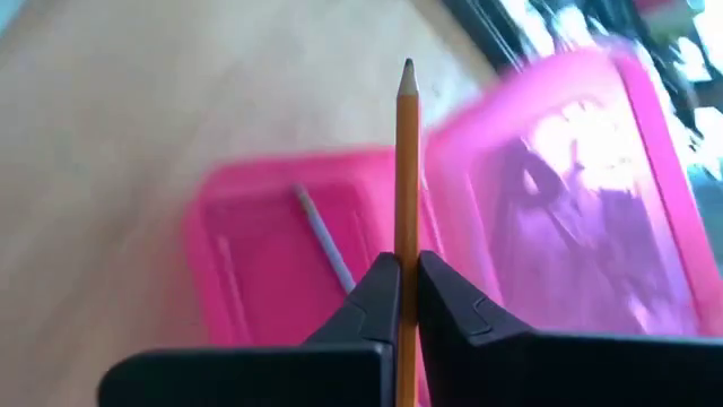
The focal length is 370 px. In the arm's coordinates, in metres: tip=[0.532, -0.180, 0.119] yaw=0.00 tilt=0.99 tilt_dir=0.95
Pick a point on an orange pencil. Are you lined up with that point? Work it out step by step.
Orange pencil: at (408, 170)
Where the gripper would land if lowered straight down: (249, 302)
Gap right in the picture ≈ -0.014 m (measured parallel to the ground, though from here the point appears right of the landing spot)
Gap up in the picture ≈ 0.022 m
Picture right, in the arm's axes = (cos(yaw), sin(yaw)) = (cos(0.00), sin(0.00)) = (1.000, 0.000)
Picture up, in the arm's axes = (-sin(yaw), cos(yaw)) = (0.000, 1.000)
Move = gap right × picture right + gap up × picture up = -0.014 × (1.000, 0.000) + 0.022 × (0.000, 1.000) = (-0.014, 0.022) m
New position = tip + move = (0.532, -0.180) + (-0.014, 0.022) = (0.518, -0.158) m
Distance to move = √((-0.014)² + 0.022²) = 0.026 m
Lined up (within 0.02 m)? 0.026 ≥ 0.02, so no
